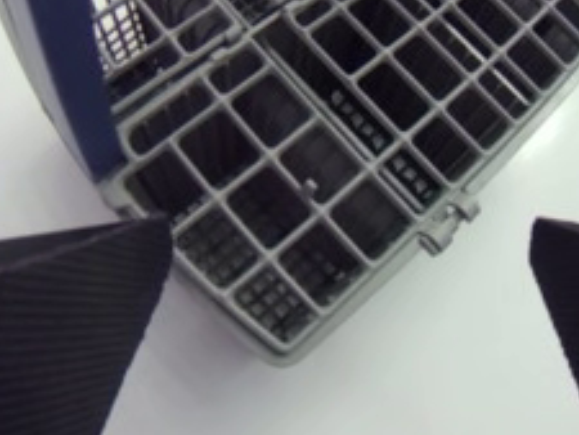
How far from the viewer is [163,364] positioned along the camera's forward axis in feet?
0.821

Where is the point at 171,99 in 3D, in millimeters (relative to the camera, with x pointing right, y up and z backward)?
(-31, 30, -146)

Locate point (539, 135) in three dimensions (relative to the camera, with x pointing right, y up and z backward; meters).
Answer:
(0.132, 0.040, -0.287)

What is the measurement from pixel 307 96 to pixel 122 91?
0.050 metres

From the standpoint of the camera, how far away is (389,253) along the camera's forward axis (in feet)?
0.469

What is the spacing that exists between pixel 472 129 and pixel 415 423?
0.149 m

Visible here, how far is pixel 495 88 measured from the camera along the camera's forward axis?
0.533 feet

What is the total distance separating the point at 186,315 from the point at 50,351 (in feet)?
0.598

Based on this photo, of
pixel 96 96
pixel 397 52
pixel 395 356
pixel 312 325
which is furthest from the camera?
pixel 395 356

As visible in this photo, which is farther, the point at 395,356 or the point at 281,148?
the point at 395,356

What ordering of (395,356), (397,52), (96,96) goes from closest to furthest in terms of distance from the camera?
(96,96)
(397,52)
(395,356)

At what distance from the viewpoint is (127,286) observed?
0.096m

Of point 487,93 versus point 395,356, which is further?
point 395,356

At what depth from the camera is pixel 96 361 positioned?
3.49 inches

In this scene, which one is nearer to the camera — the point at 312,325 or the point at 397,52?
the point at 312,325

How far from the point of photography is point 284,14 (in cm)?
15.5

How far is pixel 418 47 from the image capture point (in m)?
0.161

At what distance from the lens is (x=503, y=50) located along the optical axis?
15.9cm

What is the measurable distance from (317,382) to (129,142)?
152mm

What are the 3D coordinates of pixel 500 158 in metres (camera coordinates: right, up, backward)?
(0.058, 0.015, -0.152)

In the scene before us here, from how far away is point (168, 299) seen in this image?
0.257 metres

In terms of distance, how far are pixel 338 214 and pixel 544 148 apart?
18.5 centimetres

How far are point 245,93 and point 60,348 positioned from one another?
0.091 meters
